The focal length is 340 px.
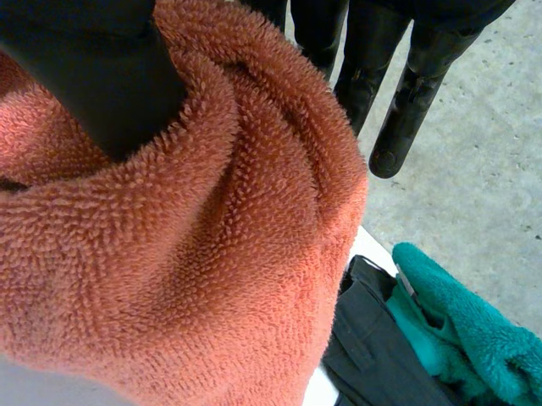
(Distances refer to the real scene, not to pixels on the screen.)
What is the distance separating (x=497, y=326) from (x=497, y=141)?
442mm

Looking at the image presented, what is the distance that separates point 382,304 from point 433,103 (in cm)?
42.8

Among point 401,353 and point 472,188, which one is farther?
point 472,188

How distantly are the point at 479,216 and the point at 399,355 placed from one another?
44.6 centimetres

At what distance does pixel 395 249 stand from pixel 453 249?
0.309m

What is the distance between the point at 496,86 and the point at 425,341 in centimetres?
47.6

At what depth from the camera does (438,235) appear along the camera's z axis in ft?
2.067

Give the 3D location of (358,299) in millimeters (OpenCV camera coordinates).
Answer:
(76, 84, 279)

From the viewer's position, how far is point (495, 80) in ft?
1.777

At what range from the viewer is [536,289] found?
0.594 meters

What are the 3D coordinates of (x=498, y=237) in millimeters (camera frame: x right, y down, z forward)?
(415, 67, 595)

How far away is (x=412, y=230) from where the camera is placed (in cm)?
64.4

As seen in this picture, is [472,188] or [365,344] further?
[472,188]

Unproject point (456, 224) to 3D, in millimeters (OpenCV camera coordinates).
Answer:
(348, 45, 615)

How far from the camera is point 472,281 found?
2.062ft

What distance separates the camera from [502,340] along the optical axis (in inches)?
8.80

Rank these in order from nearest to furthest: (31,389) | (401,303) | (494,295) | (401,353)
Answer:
1. (31,389)
2. (401,353)
3. (401,303)
4. (494,295)

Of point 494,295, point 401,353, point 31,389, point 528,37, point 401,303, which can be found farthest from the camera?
point 494,295

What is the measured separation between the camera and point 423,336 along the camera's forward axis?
0.275m

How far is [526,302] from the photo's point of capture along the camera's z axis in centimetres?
60.5

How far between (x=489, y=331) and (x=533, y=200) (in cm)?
45.5

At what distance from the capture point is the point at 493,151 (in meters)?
0.567
